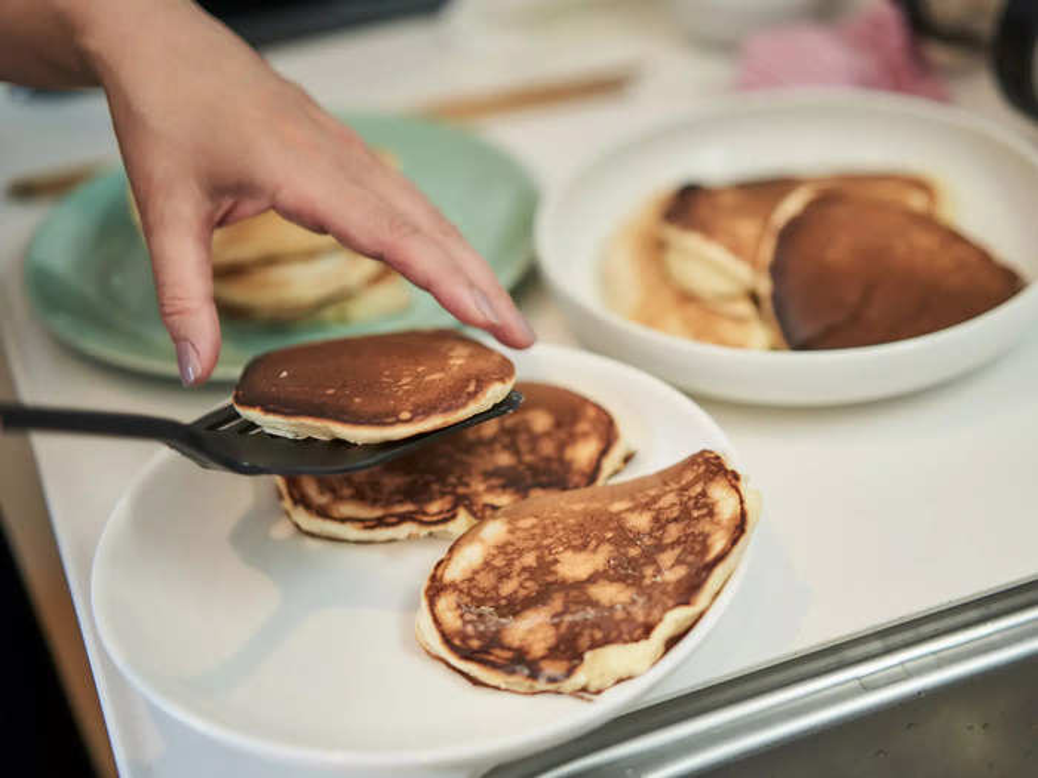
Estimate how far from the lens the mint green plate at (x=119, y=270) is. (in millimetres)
About 845 mm
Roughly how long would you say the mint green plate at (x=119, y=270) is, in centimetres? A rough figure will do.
About 27 cm
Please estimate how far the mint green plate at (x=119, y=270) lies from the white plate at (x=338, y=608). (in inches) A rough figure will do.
About 13 in
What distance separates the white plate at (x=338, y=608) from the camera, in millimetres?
About 591 mm
